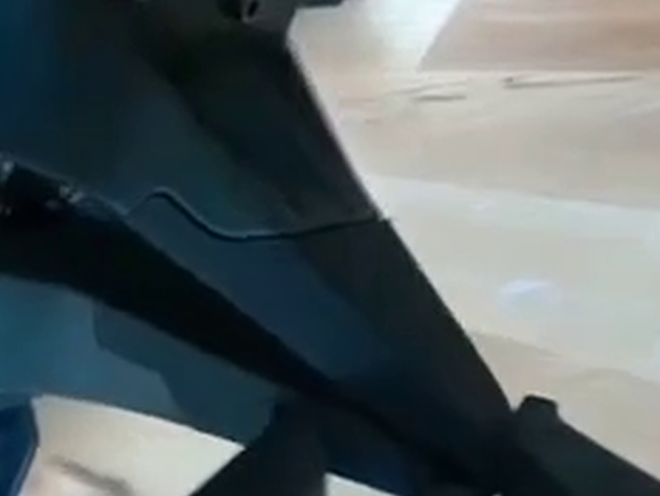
From this vantage point, how far off is pixel (601, 265)? Report lengths in meters.
Answer: Approximately 0.22 m
Pixel (66, 449) and pixel (369, 290): which one is nearer to the camera?
Answer: Pixel (369, 290)
Tell me the distance from the viewpoint to pixel (434, 395). Report lengths in meters.
Answer: Approximately 0.11 m
